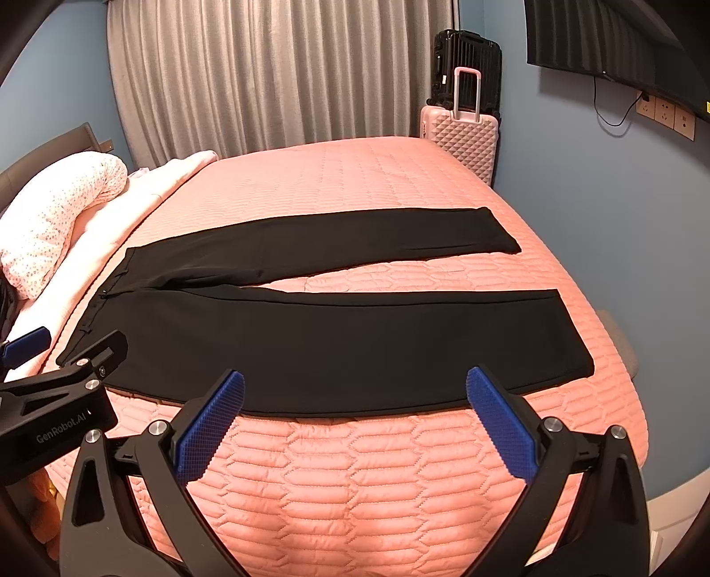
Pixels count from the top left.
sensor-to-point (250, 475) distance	233 millimeters
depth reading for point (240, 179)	908 millimeters
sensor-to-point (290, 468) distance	242 millimeters
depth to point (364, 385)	316 millimeters
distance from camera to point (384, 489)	225 millimeters
